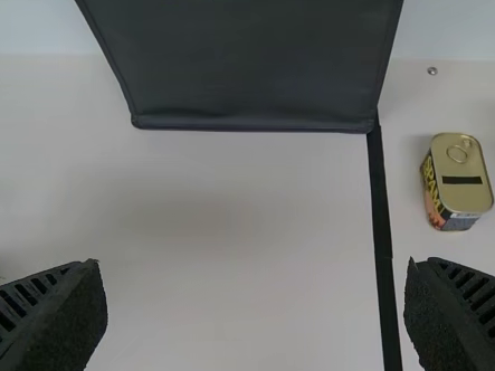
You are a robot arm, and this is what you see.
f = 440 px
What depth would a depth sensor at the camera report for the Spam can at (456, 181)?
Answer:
That's 18.3 inches.
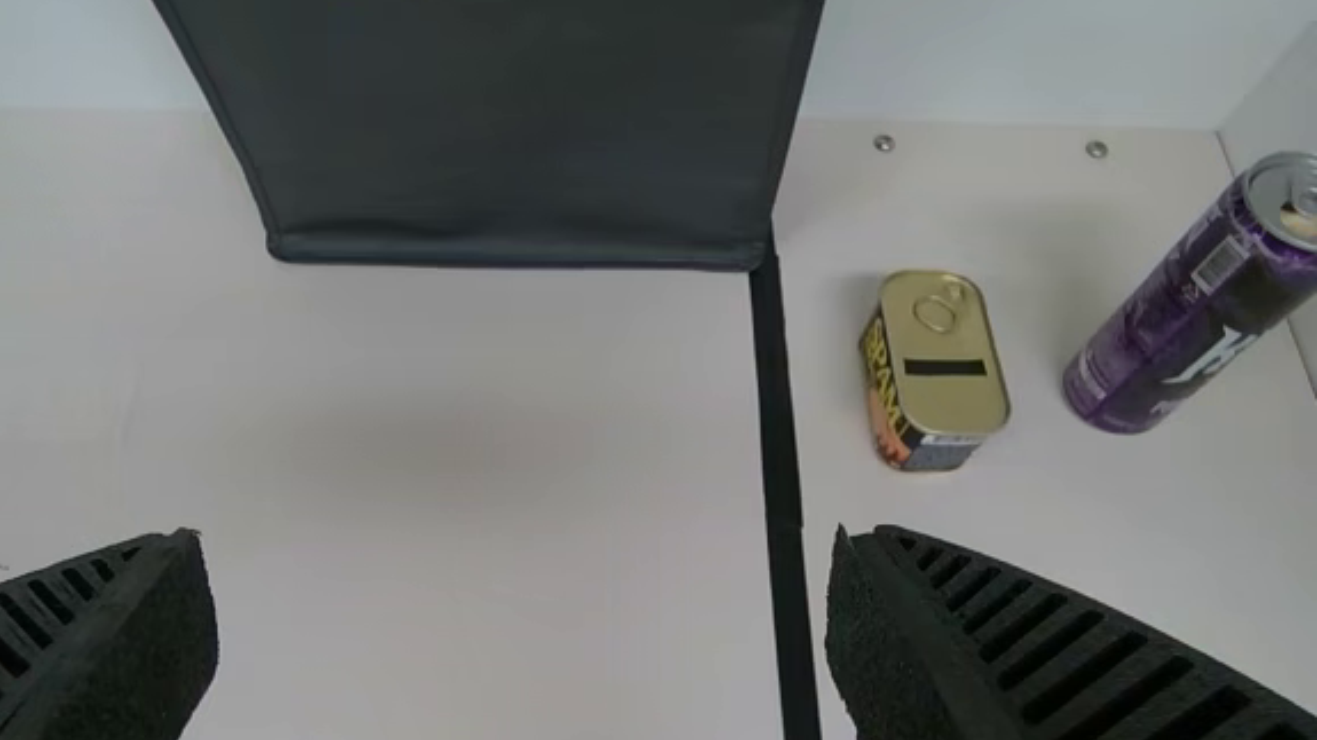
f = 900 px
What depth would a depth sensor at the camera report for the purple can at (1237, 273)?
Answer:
That's 14.9 inches.
